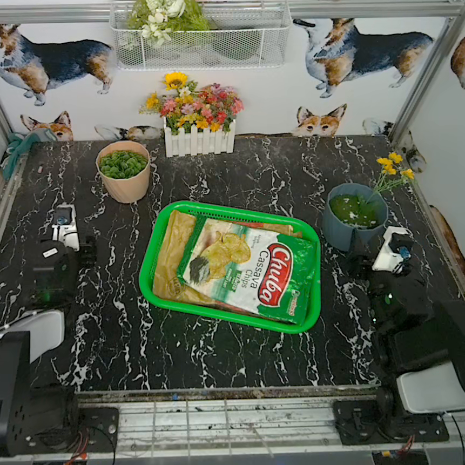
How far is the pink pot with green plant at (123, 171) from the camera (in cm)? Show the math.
Edge pixels: (123, 141), (123, 201)
True span ≈ 16.3 cm
Span in pixels = 201 − 141 = 60 px
Focal length ≈ 400 px
Distance = focal length × true span / span in pixels = 400 × 16.3 / 60 = 108.7 cm
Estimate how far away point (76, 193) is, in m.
1.12
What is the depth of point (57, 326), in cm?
64.0
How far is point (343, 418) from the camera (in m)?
0.76
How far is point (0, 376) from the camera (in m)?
0.44
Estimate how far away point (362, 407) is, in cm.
77.0
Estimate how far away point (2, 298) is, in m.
0.92
